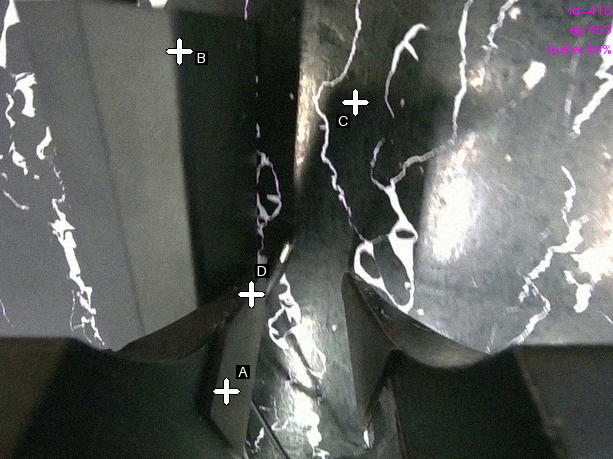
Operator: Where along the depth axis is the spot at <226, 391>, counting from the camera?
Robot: 7.9 cm
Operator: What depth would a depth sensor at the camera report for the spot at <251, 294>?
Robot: 11.6 cm
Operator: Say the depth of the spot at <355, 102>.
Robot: 12.6 cm
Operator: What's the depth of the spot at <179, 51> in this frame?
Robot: 9.2 cm
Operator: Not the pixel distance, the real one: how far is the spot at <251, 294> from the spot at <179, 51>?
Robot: 7.0 cm
